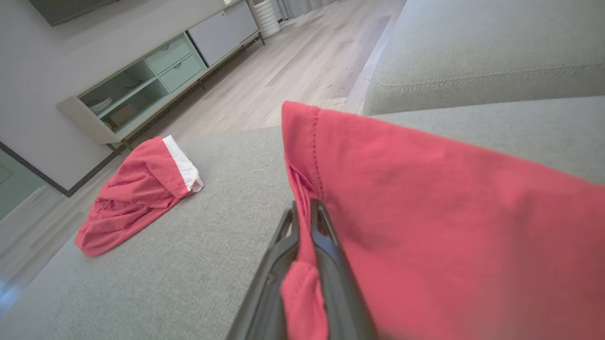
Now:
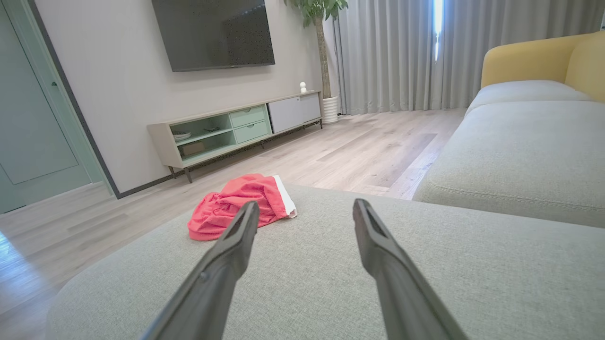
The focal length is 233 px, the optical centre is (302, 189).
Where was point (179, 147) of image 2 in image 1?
[105, 119]
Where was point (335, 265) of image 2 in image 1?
[239, 260]
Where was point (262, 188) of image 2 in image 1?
[144, 164]
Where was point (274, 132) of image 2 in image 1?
[209, 65]
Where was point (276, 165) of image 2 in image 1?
[222, 106]
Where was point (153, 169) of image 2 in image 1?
[91, 152]
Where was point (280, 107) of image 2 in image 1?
[204, 31]
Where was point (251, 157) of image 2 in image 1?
[194, 104]
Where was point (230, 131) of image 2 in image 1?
[156, 80]
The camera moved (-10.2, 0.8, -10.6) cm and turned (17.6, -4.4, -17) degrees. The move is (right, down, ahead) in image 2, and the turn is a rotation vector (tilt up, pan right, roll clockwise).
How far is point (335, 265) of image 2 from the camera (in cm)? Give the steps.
Same point in image 1: (239, 260)
Lens distortion: small
With the camera's turn undone = (239, 260) rotated by (-17.6, 4.4, 17) degrees = (219, 322)
Parallax in x = 219 - 335 = -116 px
Pixels from centre = 219 - 302 = -83 px
Depth = (focal length * move right - pixels from centre * move ahead) / parallax = (233 * (-10.2) - (-83) * (-10.6)) / (-116) = (-2376.6 - 879.8) / (-116) = -3256.4 / (-116) = 28.1 cm
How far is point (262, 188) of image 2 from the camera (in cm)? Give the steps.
Same point in image 1: (144, 164)
Lens distortion: small
With the camera's turn undone = (144, 164) rotated by (-17.6, 4.4, 17) degrees = (174, 194)
Parallax in x = 174 - 262 = -88 px
Pixels from centre = 174 - 302 = -128 px
Depth = (focal length * move right - pixels from centre * move ahead) / parallax = (233 * (-10.2) - (-128) * (-10.6)) / (-88) = (-2376.6 - 1356.8) / (-88) = -3733.4 / (-88) = 42.4 cm
